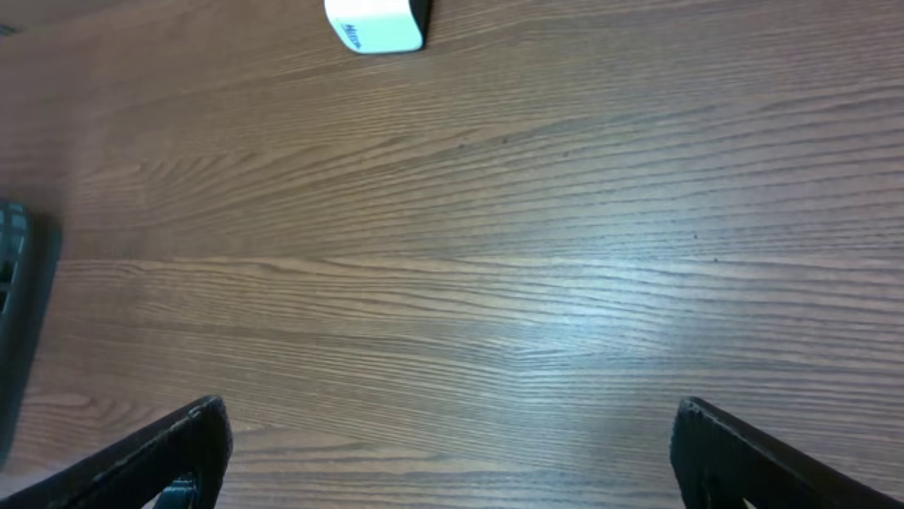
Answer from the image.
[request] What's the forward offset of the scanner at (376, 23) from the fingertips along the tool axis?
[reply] approximately 0.404m
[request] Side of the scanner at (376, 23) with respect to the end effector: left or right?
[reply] left
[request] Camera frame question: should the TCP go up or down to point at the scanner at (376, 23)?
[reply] up
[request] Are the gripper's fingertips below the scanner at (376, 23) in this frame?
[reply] yes
